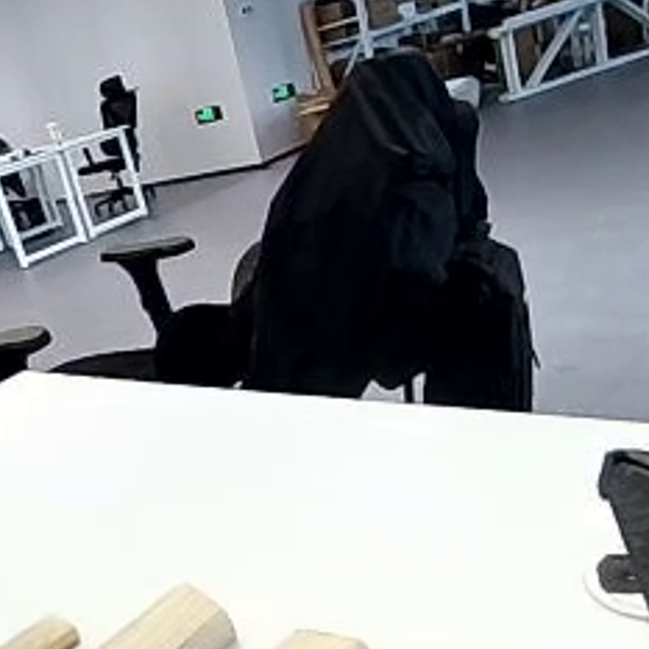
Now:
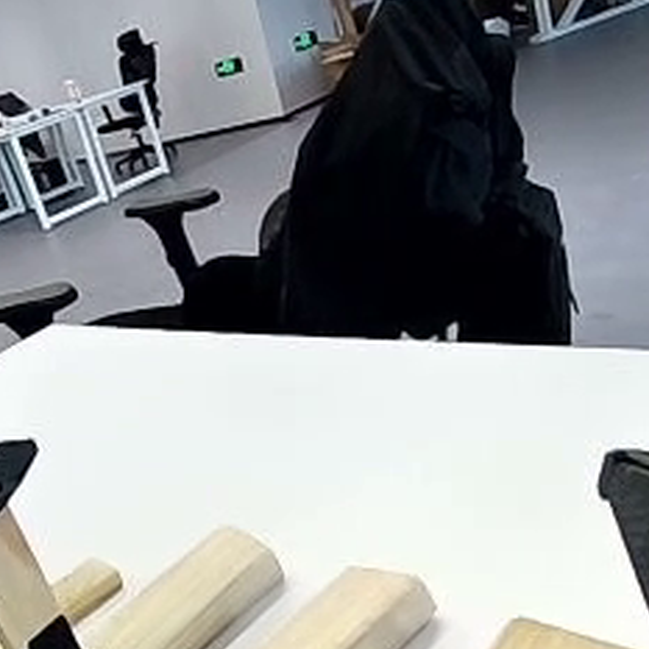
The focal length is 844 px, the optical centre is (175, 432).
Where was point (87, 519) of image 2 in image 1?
[50, 573]
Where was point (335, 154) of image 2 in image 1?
[306, 209]
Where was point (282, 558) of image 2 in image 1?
[235, 619]
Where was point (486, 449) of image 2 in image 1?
[434, 513]
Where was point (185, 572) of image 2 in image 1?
[140, 630]
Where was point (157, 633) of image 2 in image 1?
out of view
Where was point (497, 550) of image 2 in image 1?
[439, 614]
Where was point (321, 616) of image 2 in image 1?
out of view
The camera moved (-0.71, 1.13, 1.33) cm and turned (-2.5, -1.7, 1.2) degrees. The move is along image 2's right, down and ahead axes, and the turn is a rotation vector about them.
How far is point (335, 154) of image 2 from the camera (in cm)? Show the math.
In image 1: (306, 209)
Lens distortion: small
With the camera's turn undone = (306, 209) rotated by (2.5, 1.7, -1.2) degrees = (328, 165)
Shift in y = 165 - 154 = 11 px
Pixels from centre = 165 - 432 = -267 px
Depth = (focal length * move down - pixels from centre * move ahead) / shift = (844 * 1.13 - (-267) * 1.33) / 11 = (953.72 - (-355.11)) / 11 = 1308.83 / 11 = 119.0 cm
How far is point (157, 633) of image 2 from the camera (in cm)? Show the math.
In image 1: out of view, so can't triangulate
Depth by eye ≈ 36.4 cm
